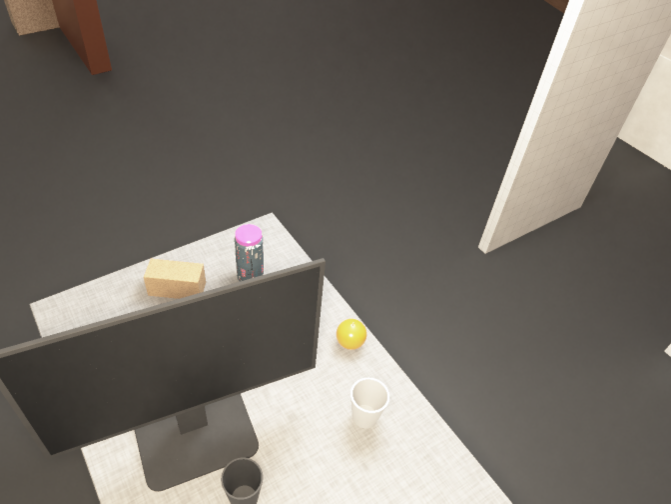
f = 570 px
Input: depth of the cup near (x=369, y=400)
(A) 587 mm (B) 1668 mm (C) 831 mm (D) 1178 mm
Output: D
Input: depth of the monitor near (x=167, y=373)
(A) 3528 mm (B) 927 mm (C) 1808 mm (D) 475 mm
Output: B
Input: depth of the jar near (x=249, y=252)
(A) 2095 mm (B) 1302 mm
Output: B
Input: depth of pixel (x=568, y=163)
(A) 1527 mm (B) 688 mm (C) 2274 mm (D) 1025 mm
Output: C
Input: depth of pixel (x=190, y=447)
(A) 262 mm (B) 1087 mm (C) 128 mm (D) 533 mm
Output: B
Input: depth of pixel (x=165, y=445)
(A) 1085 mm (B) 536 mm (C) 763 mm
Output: A
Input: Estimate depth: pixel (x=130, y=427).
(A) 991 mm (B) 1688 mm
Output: A
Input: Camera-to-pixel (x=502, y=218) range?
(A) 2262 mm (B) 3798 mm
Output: A
